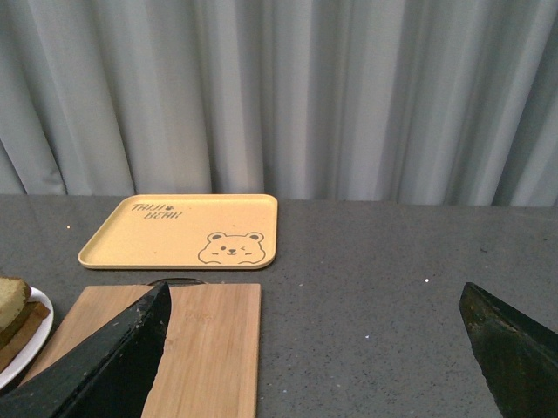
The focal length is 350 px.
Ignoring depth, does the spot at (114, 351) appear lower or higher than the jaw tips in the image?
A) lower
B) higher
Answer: A
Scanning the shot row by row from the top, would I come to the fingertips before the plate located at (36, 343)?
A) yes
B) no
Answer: A
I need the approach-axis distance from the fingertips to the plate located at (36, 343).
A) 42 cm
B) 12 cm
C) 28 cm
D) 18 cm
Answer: D
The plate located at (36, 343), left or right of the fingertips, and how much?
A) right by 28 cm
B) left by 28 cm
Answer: B
